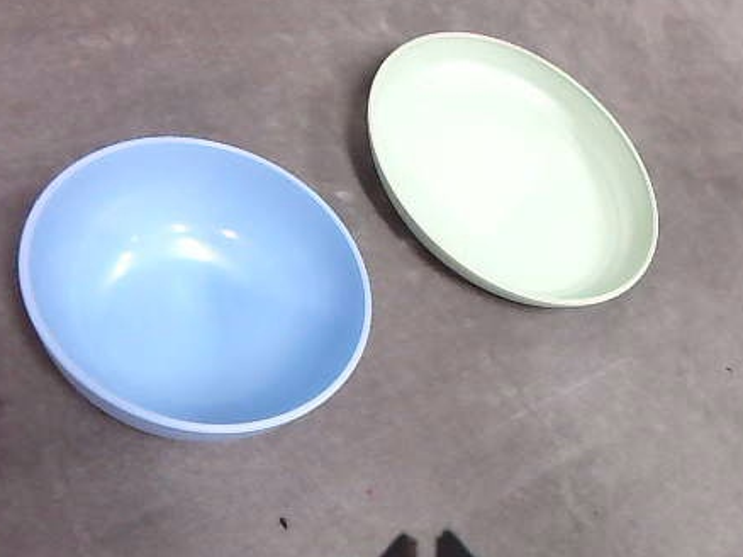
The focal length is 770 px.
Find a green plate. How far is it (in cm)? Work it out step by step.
Pixel: (504, 165)
Endpoints: (392, 53), (627, 289)
Apparent size = sqrt((627 - 392)^2 + (289 - 53)^2) = 333 px
Actual size ≈ 19.8 cm
Distance = focal length * actual size / apparent size = 770 * 19.8 / 333 = 45.8 cm
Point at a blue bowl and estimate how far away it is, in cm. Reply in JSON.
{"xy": [195, 286], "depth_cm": 35.3}
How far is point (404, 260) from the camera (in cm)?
42.8
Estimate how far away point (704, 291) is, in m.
0.53
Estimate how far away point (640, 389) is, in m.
0.46
